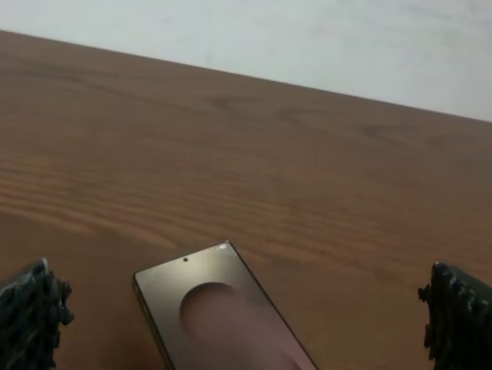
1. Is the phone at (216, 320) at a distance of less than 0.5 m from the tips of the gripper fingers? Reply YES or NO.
YES
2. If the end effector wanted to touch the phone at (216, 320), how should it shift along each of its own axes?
left 0.024 m / down 0.146 m / forward 0.114 m
